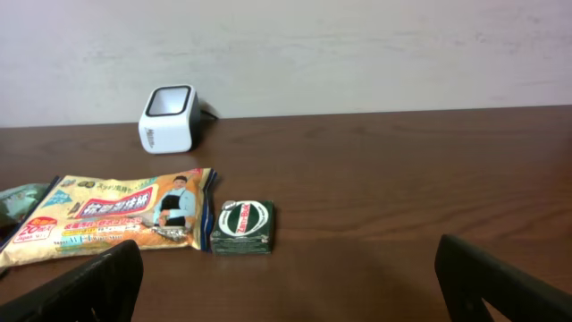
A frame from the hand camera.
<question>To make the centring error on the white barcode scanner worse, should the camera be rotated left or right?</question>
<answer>right</answer>
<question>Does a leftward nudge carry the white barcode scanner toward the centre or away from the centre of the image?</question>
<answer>away from the centre</answer>
